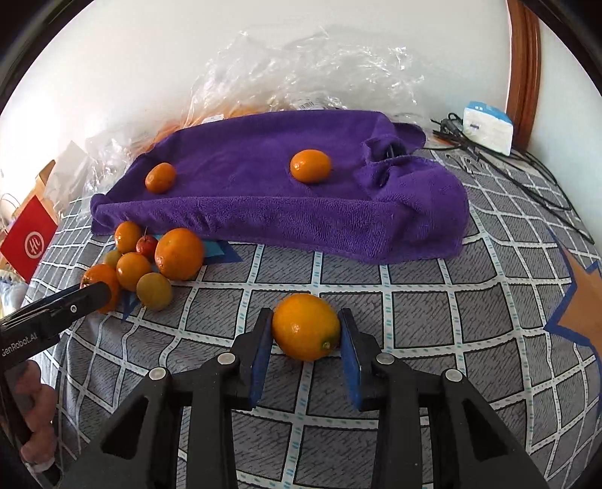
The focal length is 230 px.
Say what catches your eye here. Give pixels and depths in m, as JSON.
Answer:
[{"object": "yellow-orange citrus", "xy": [306, 326], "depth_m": 0.095}, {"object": "grey checked cloth", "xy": [433, 320], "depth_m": 0.114}]

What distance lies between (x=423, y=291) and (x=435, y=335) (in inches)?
1.14

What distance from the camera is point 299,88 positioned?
1.017 feet

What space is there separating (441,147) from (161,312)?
1.166 ft

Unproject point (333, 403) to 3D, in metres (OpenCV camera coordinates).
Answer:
(0.014, 0.070, 0.094)

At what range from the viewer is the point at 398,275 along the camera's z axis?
0.136 meters

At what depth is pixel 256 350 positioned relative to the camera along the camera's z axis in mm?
80

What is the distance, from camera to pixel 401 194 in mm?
125

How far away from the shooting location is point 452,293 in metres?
0.121

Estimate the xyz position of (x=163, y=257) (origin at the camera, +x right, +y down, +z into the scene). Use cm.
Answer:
(-9.9, 0.1, 13.9)

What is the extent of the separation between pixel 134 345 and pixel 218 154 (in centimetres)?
25.6

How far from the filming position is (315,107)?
29.1 cm

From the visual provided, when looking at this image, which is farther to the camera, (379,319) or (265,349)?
(379,319)

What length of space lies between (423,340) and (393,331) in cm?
1.8

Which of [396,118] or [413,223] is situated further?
[396,118]

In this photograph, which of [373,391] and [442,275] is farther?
[442,275]

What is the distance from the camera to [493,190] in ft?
0.602

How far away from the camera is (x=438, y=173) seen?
12.7 centimetres
